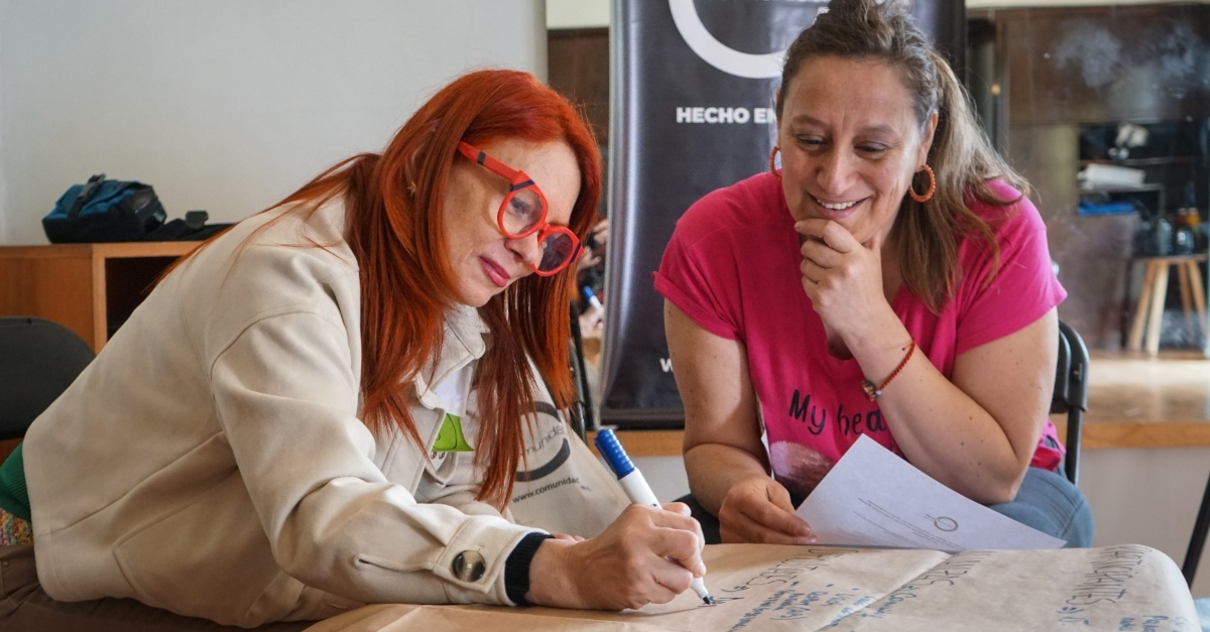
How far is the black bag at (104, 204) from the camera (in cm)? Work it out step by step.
Edge pixels: (42, 219), (166, 215)
True size: about 28.8 cm
Size in pixels = sqrt((166 - 42)^2 + (219 - 215)^2) = 124 px
Focal length: about 1100 px
Distance = focal length * true size / size in pixels = 1100 * 28.8 / 124 = 255.5 cm
